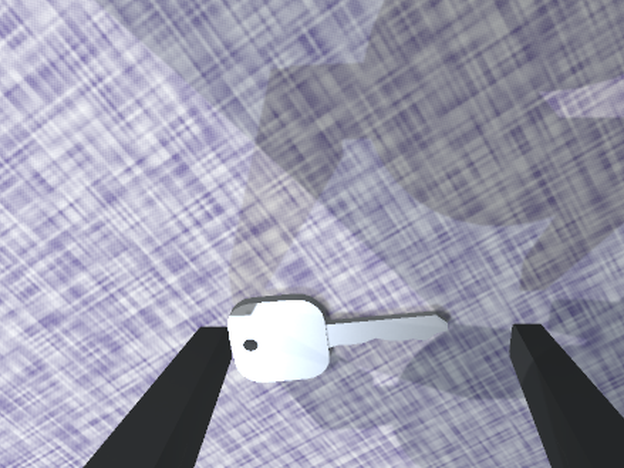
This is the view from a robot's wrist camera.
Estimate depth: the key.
13 cm
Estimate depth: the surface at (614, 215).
12 cm
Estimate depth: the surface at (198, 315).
13 cm
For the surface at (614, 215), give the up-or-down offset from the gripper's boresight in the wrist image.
up: 3 cm
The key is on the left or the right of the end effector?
left
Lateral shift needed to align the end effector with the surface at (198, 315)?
left: 5 cm
